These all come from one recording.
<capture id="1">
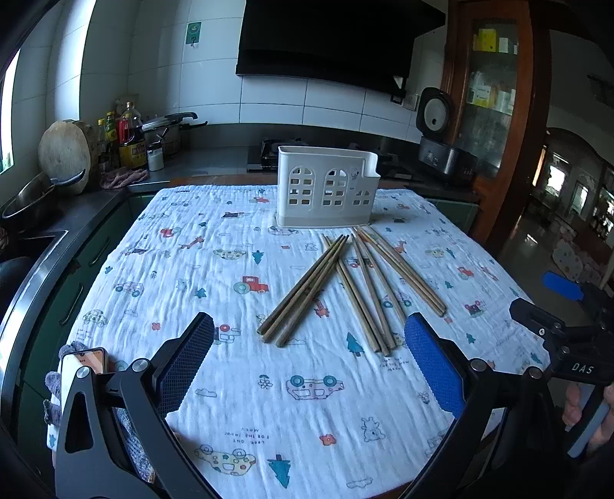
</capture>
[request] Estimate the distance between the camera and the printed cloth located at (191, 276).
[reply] ~307 millimetres
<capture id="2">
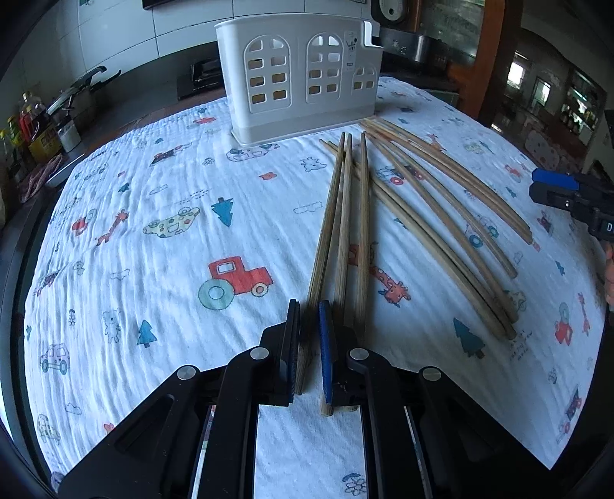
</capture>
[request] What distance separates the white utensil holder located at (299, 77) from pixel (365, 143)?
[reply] ~100 millimetres
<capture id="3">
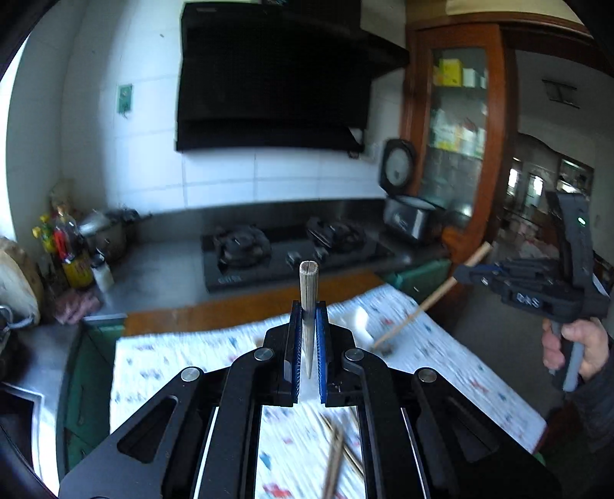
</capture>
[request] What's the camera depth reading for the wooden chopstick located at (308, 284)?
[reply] ~106 millimetres
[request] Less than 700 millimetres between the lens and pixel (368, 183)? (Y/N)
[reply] N
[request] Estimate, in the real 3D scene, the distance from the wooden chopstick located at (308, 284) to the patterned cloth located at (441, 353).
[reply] ~533 millimetres
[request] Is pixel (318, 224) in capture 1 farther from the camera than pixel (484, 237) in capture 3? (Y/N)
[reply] N
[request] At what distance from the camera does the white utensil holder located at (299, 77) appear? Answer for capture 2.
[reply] ~197 millimetres
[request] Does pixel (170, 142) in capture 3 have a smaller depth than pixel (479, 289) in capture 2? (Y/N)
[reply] N
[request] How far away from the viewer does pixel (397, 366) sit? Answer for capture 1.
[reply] ~226 millimetres
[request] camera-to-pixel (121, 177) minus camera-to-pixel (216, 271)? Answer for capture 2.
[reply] ~77 millimetres
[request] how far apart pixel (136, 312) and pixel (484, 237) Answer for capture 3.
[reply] ~1430 millimetres
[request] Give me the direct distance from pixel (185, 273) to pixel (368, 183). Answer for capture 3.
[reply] ~1082 millimetres
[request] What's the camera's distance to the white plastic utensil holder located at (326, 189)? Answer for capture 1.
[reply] ~415 millimetres
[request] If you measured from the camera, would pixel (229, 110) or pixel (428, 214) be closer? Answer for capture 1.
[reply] Pixel (428, 214)
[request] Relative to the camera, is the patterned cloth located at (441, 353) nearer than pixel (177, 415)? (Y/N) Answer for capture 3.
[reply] N
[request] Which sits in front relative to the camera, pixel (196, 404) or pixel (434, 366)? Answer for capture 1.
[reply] Pixel (434, 366)
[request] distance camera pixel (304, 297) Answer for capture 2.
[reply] ~134 millimetres
